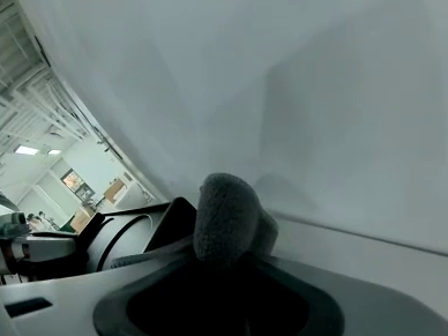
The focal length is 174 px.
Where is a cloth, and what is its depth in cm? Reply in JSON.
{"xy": [228, 212], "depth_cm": 10.0}
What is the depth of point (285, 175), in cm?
14.7
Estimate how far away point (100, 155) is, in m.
5.37
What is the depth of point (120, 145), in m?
0.54
